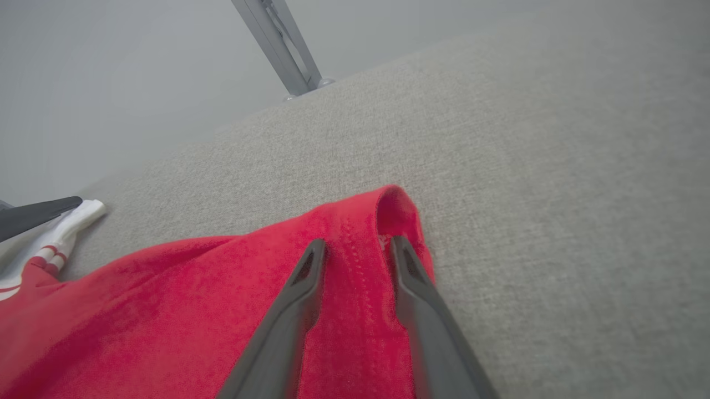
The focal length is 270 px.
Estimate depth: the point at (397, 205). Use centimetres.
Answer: approximately 9.8 centimetres
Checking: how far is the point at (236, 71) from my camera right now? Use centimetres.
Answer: approximately 45.3 centimetres
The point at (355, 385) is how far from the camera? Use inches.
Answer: approximately 3.0 inches
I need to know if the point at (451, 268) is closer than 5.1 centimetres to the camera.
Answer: nope
